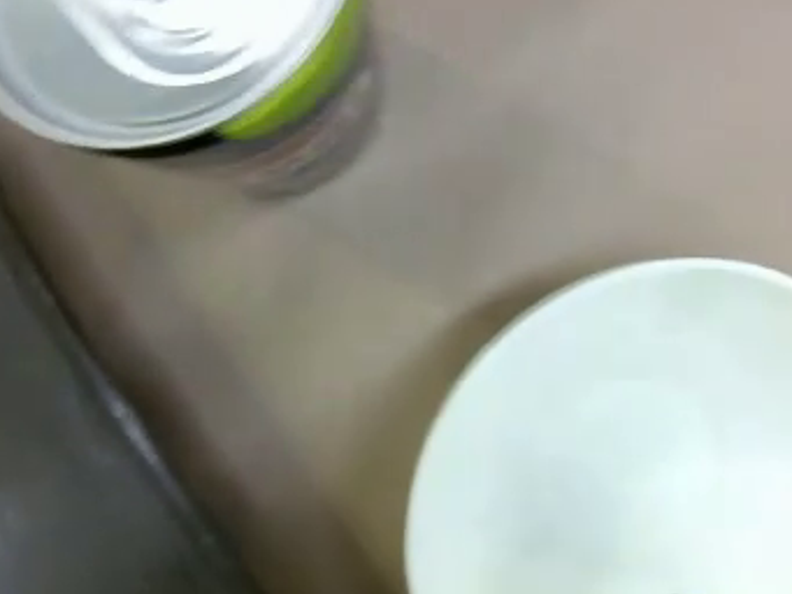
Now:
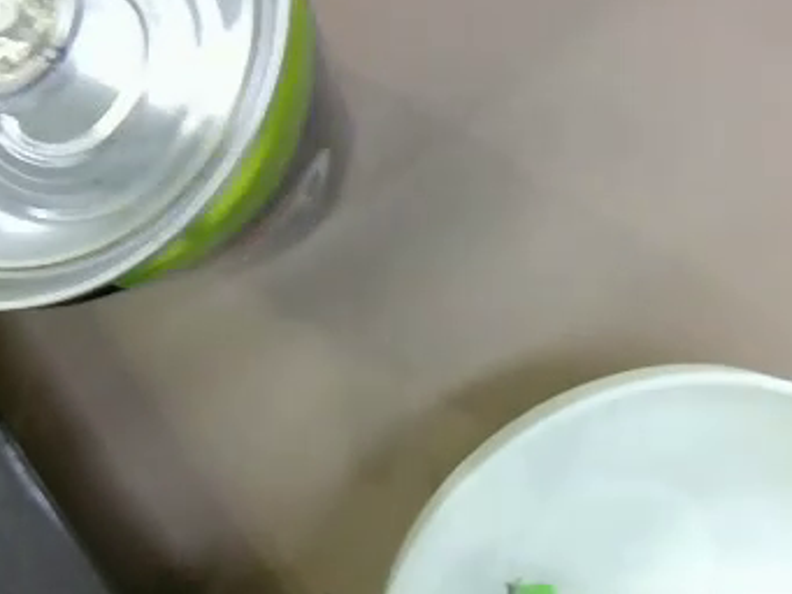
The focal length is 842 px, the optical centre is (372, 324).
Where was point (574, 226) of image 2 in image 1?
[581, 161]
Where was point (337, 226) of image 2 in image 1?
[373, 162]
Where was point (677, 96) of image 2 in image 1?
[668, 47]
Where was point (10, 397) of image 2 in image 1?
[81, 321]
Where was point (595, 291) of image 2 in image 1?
[602, 218]
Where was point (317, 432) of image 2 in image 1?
[358, 347]
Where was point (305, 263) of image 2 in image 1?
[345, 195]
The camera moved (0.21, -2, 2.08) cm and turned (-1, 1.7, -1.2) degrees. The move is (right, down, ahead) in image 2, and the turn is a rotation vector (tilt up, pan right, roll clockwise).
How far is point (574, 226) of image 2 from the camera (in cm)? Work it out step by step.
In image 1: (581, 161)
Lens distortion: small
Without the rotation = (581, 161) rotated by (1, -1.7, 1.2) degrees = (559, 151)
Disparity in y = 151 - 226 = -75 px
Pixels from centre = 151 - 324 = -173 px
Depth = (focal length × move down - pixels from centre × move ahead) / disparity = (842 × (-2) - (-173) × 2.08) / (-75) = (-1684 - (-359.84)) / (-75) = -1324.16 / (-75) = 17.7 cm
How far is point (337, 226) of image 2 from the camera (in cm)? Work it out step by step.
In image 1: (373, 162)
Lens distortion: small
Without the rotation = (373, 162) rotated by (1, -1.7, 1.2) degrees = (352, 146)
Disparity in y = 146 - 226 = -80 px
Pixels from centre = 146 - 324 = -178 px
Depth = (focal length × move down - pixels from centre × move ahead) / disparity = (842 × (-2) - (-178) × 2.08) / (-80) = (-1684 - (-370.24)) / (-80) = -1313.76 / (-80) = 16.4 cm
